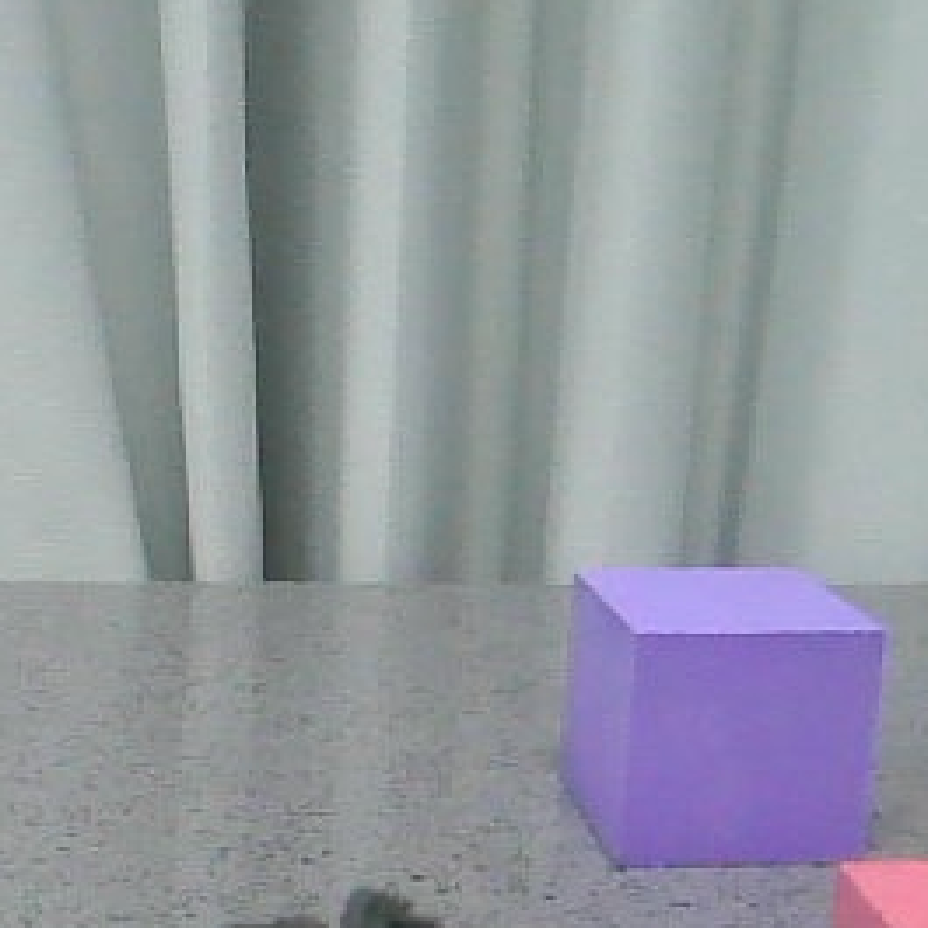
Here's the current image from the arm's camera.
The range from the camera to the purple cube is 40.7cm.
The purple cube is approximately 7.9cm in width.
